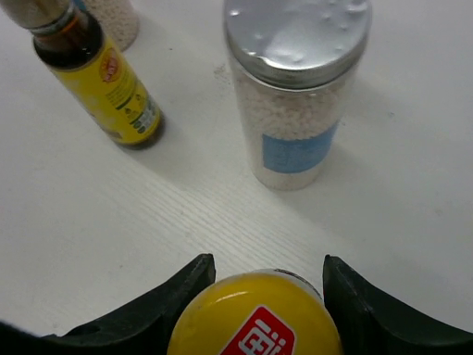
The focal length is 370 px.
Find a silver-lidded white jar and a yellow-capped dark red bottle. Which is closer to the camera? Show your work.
Silver-lidded white jar: at (294, 42), depth ≈ 13.5 cm
Yellow-capped dark red bottle: at (70, 42), depth ≈ 17.8 cm
Depths: 13.5 < 17.8
Closer to the camera: silver-lidded white jar
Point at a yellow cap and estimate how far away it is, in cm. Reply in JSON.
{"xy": [255, 354], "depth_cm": 7.6}
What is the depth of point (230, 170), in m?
0.278
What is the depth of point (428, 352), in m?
0.046
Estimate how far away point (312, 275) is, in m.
0.259
